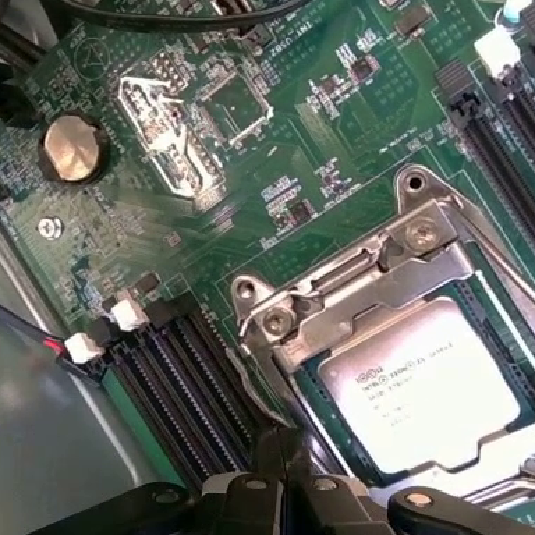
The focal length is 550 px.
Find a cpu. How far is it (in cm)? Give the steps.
Location: (424, 381)
Edge pixels: (381, 330), (465, 461)
Apparent span = √((465 - 381)² + (461 - 330)²) = 156 px
Real span ≈ 4.3 cm
Distance from the camera = focal length · real span / apparent span = 550 · 4.3 / 156 = 15.2 cm
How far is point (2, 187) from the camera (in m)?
0.185
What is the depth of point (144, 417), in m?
0.180
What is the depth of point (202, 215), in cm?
16.5
